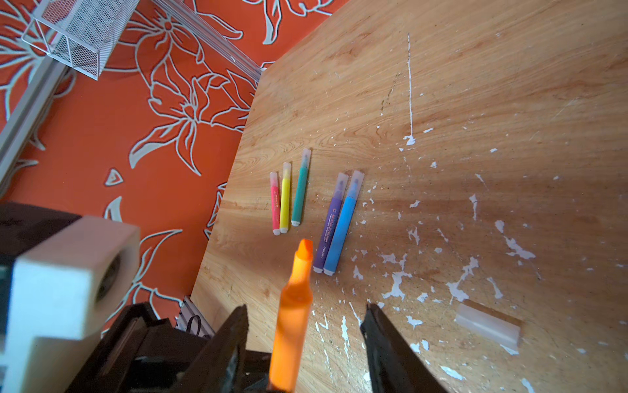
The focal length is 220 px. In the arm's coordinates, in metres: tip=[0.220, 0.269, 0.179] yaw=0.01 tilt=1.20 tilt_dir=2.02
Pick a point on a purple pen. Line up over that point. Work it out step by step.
Purple pen: at (328, 228)
Going straight down, the gripper lands at: (307, 316)
Gap right in the picture ≈ -0.112 m (measured parallel to the ground, though from here the point appears right of the landing spot)
Gap up in the picture ≈ 0.110 m
Picture right, in the arm's axes = (cos(yaw), sin(yaw)) = (cos(0.01), sin(0.01)) = (1.000, 0.010)
Picture up, in the arm's axes = (-sin(yaw), cos(yaw)) = (-0.010, 1.000)
Move = gap right · picture right + gap up · picture up = -0.112 · (1.000, 0.010) + 0.110 · (-0.010, 1.000) = (-0.113, 0.109) m
Target = tip + move = (0.220, 0.269) + (-0.113, 0.109) = (0.107, 0.378) m
Distance to move = √((-0.113)² + 0.109²) = 0.157 m
Already lined up (within 0.02 m)? 0.157 ≥ 0.02, so no
